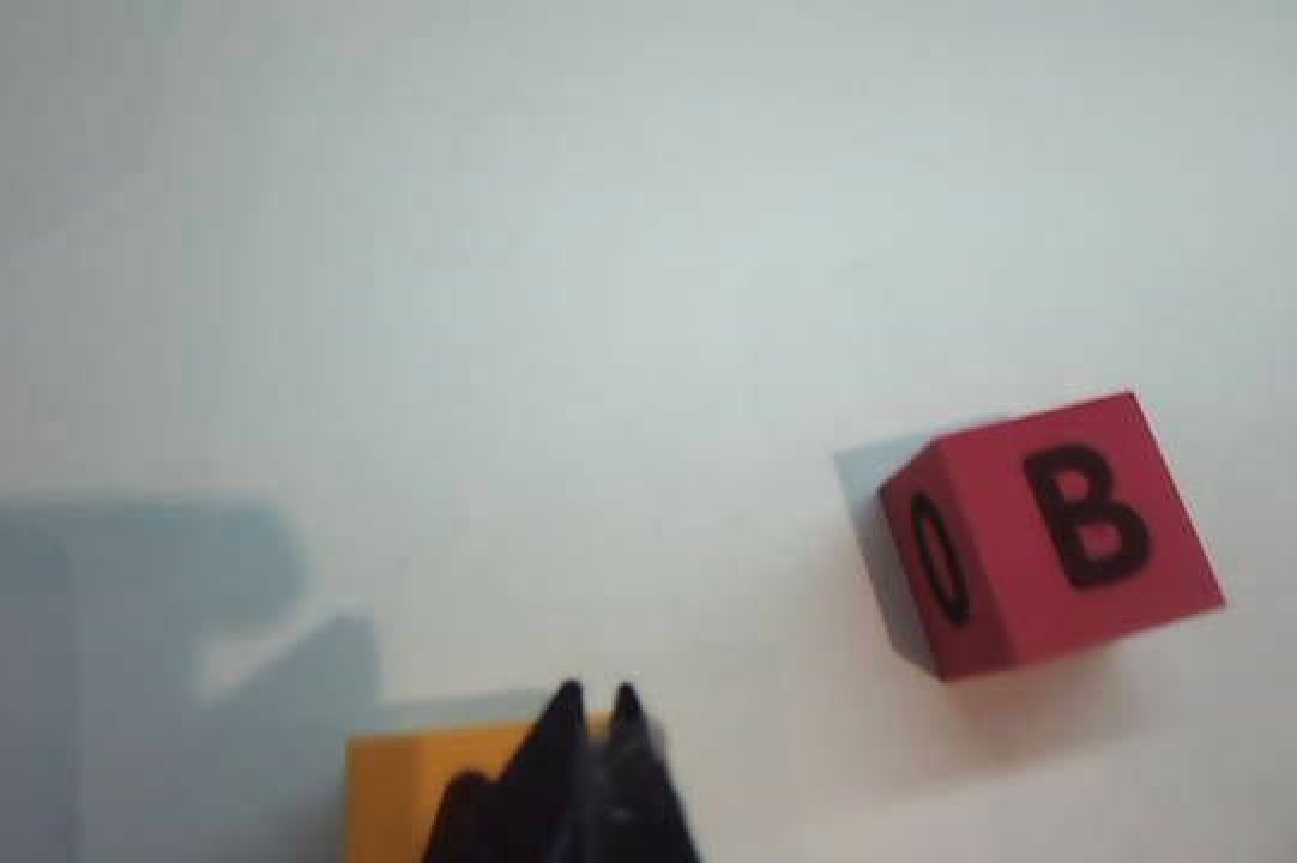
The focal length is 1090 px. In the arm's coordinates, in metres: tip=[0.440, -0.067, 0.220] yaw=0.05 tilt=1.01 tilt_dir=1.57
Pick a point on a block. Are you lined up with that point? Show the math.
Block: pixel (1046, 540)
Going straight down, the gripper lands at: (595, 825)
Error right in the picture ≈ 0.095 m
Error up in the picture ≈ 0.055 m
Picture right, in the arm's axes = (cos(yaw), sin(yaw)) = (cos(0.05), sin(0.05)) = (0.999, 0.050)
Picture up, in the arm's axes = (-sin(yaw), cos(yaw)) = (-0.050, 0.999)
Move = error right × picture right + error up × picture up = 0.095 × (0.999, 0.050) + 0.055 × (-0.050, 0.999) = (0.092, 0.060) m
New position = tip + move = (0.440, -0.067) + (0.092, 0.060) = (0.532, -0.007) m
Length of the move = √(0.092² + 0.060²) = 0.110 m
Lined up (within 0.02 m)? 0.110 ≥ 0.02, so no
